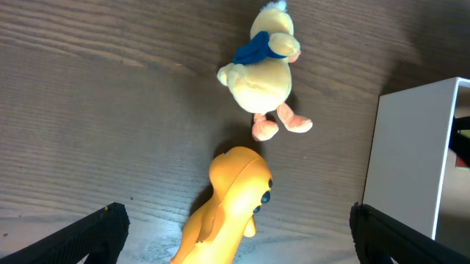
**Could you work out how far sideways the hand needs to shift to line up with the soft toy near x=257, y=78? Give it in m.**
0.021 m right or so.

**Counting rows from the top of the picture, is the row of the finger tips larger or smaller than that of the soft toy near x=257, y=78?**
The row number is larger for the finger tips.

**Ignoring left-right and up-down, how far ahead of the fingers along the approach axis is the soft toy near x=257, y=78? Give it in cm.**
Looks like 16.5 cm.

